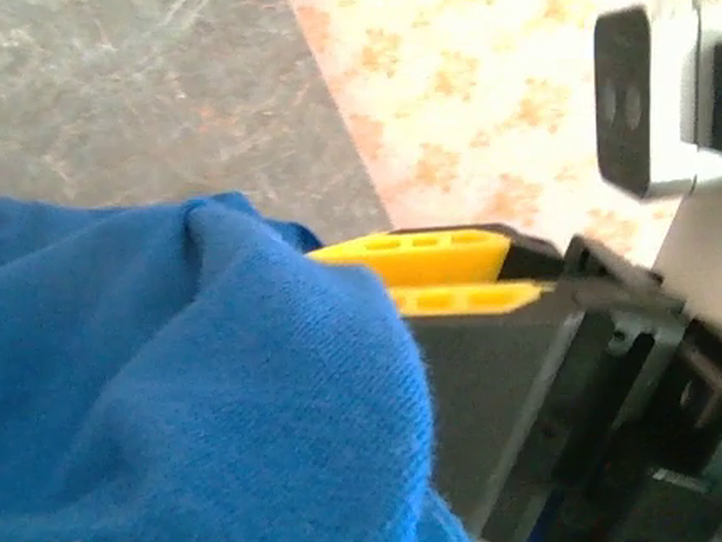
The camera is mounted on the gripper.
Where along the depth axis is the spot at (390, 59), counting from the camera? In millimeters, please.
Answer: 735
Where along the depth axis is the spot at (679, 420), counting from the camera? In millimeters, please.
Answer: 137
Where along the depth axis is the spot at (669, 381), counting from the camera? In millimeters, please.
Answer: 139
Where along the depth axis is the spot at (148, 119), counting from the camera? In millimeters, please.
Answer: 451
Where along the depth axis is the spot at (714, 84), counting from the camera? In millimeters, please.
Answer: 141
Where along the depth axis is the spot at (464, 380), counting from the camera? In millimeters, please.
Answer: 133
